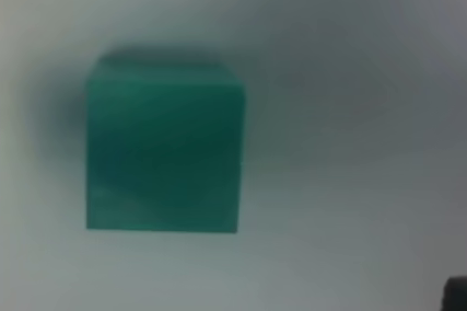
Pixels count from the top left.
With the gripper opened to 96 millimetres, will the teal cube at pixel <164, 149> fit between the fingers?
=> Yes
